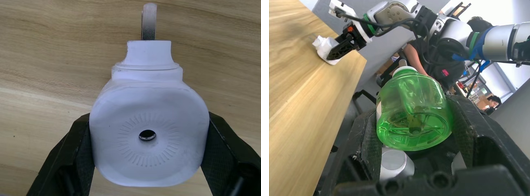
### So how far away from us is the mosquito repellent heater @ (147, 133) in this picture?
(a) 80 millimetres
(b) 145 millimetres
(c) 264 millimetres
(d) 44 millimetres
a

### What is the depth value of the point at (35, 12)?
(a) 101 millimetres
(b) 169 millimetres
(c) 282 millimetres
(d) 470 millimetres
a

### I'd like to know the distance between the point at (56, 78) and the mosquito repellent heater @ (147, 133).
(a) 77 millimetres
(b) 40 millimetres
a

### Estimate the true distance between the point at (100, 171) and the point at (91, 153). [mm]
10 millimetres

